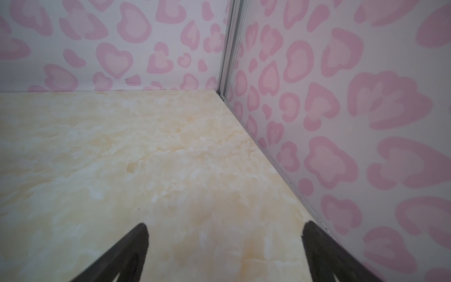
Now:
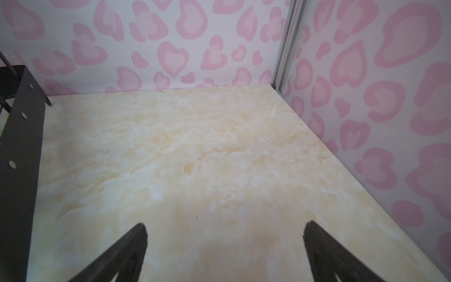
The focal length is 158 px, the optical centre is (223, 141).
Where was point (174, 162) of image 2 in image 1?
[117, 163]
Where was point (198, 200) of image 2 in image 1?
[141, 194]
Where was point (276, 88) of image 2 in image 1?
[221, 93]
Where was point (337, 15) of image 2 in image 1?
[260, 39]
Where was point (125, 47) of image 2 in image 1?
[54, 43]
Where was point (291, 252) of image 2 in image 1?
[219, 223]
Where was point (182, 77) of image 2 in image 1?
[127, 79]
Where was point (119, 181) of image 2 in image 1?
[52, 185]
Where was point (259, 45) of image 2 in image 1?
[203, 55]
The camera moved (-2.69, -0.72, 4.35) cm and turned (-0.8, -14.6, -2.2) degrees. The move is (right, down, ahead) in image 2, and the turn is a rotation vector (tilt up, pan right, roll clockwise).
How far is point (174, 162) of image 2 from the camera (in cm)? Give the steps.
Same point in image 1: (117, 163)
Lens distortion: small
With the camera's turn undone = (117, 163) rotated by (0.8, 14.6, 2.2) degrees = (167, 155)
Shift in x = 167 - 174 = -7 px, too small to triangulate
Estimated depth ≈ 23.9 cm
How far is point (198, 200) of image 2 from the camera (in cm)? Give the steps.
Same point in image 1: (141, 194)
Lens distortion: small
With the camera's turn undone = (141, 194) rotated by (0.8, 14.6, 2.2) degrees = (186, 185)
Shift in y = 185 - 200 = -15 px
Pixels from centre = 185 - 141 = 44 px
Depth = (focal length · move down - pixels from centre · move ahead) / shift = (158 · (-0.72) - 44 · 4.35) / (-15) = (-113.76 - 191.4) / (-15) = -305.16 / (-15) = 20.3 cm
